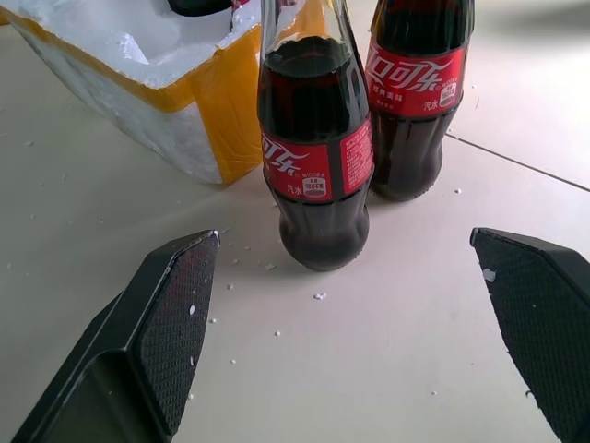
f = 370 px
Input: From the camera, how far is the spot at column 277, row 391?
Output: About 18.3 cm.
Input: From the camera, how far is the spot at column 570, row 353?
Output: About 6.6 cm.
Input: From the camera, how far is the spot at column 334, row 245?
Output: About 20.6 cm.
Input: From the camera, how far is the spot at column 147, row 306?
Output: About 6.3 cm.
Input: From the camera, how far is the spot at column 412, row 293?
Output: About 20.4 cm.
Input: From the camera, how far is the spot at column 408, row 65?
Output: About 17.2 cm.
